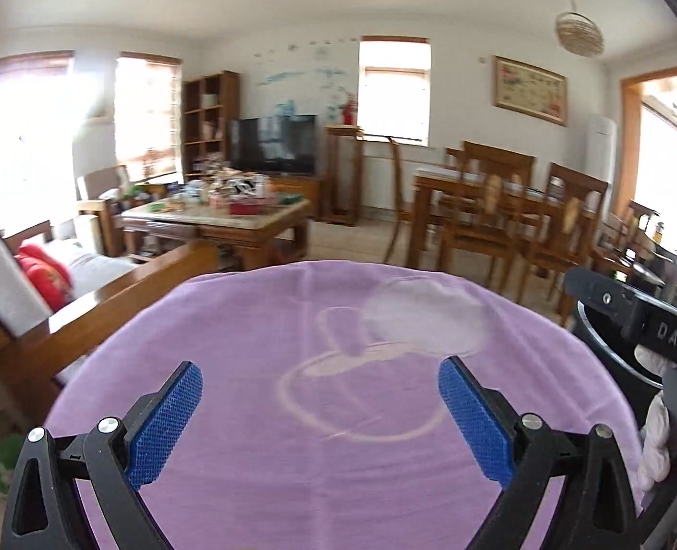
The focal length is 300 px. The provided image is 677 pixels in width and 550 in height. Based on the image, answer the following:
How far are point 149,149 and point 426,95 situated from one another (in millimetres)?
3477

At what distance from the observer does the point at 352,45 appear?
9.153 ft

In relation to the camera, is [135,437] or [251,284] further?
[251,284]

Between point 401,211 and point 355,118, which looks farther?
point 355,118

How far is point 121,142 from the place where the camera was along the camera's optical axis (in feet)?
8.409

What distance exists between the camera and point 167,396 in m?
0.079

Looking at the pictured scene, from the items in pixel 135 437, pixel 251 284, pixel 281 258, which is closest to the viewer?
pixel 135 437

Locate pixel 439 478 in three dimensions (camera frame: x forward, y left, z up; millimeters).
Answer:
(157, -70, -135)

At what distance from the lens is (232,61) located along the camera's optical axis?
3.207m

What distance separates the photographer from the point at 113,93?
2205mm

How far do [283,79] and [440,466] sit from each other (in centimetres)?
408.3

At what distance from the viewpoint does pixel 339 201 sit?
337.3 cm

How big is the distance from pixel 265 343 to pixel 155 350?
0.117 meters

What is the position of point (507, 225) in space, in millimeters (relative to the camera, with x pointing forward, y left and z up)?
(1630, -1060, 311)

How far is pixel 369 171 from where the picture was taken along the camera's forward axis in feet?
10.797

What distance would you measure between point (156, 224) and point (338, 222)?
1936 mm

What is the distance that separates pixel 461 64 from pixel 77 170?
4.393 metres

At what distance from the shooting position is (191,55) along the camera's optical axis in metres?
3.064

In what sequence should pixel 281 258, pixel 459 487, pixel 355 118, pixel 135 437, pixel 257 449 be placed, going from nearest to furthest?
pixel 135 437, pixel 459 487, pixel 257 449, pixel 281 258, pixel 355 118

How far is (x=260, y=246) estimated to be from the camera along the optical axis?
5.443 ft

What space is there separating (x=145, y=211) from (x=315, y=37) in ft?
9.597

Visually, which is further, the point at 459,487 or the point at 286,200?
the point at 286,200

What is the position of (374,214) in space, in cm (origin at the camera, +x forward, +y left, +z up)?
(344.6, -42.9, 71.4)
